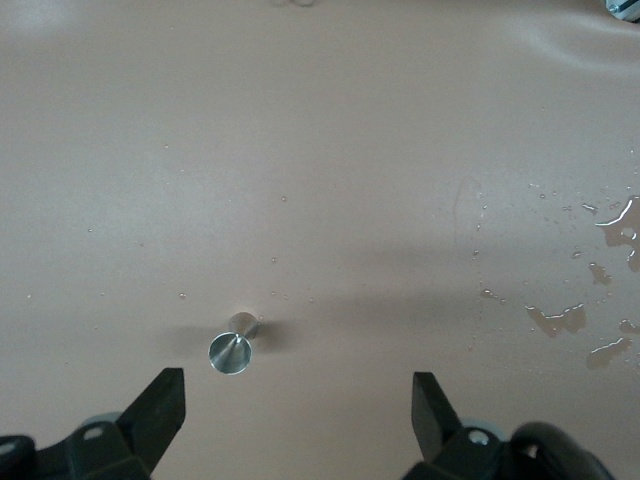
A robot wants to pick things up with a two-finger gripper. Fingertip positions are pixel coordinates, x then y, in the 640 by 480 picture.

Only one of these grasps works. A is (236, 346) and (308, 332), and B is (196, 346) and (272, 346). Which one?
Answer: B

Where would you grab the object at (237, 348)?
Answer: [[208, 333], [259, 358]]

